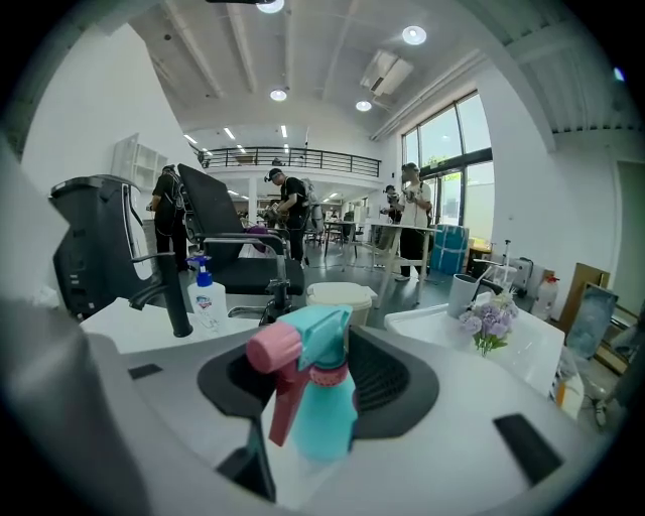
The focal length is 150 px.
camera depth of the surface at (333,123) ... 15.3 feet
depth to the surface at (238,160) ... 15.4 feet
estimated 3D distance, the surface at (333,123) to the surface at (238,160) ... 12.4 feet
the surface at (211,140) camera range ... 13.6 feet
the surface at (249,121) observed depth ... 13.4 feet
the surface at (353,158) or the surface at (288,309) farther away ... The surface at (353,158)
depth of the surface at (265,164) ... 15.6 feet
